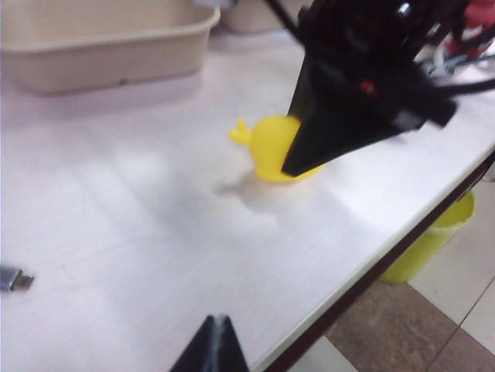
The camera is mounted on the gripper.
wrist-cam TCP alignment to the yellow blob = 0.018 meters to the right / 0.001 meters up
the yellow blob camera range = 0.214 meters
